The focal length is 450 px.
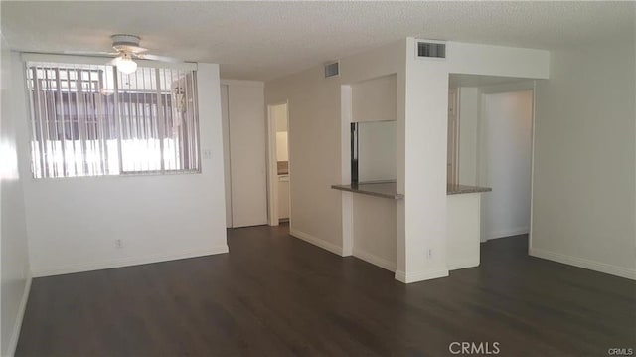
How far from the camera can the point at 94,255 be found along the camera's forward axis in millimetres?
5312

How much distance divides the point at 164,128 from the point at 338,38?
8.18 ft

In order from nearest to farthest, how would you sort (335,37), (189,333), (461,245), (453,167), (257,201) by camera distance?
(189,333) → (335,37) → (461,245) → (453,167) → (257,201)

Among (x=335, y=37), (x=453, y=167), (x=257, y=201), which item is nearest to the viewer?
(x=335, y=37)

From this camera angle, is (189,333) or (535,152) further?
(535,152)

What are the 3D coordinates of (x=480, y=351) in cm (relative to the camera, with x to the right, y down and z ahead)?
(112, 119, 313)

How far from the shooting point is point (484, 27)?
402cm

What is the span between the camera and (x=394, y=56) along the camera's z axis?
15.0ft

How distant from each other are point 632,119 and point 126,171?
5.51 m

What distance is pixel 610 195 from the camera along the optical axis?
4.78m

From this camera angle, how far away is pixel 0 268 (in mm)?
2756

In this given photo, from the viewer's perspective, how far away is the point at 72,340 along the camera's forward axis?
3434mm

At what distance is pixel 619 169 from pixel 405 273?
246 cm

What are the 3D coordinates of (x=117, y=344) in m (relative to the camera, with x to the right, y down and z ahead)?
(-1.48, 1.23, 3.36)

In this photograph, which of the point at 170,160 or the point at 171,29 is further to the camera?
the point at 170,160

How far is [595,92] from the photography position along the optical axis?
4.86 meters

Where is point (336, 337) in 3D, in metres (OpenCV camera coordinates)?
(0.14, 1.18, 3.38)

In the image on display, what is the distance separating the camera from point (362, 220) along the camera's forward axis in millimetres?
5570

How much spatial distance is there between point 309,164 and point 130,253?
8.48ft

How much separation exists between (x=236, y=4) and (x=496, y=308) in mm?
3220

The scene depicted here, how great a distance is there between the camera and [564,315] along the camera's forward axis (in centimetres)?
371

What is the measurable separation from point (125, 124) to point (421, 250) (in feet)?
12.0

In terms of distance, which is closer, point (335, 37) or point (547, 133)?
point (335, 37)
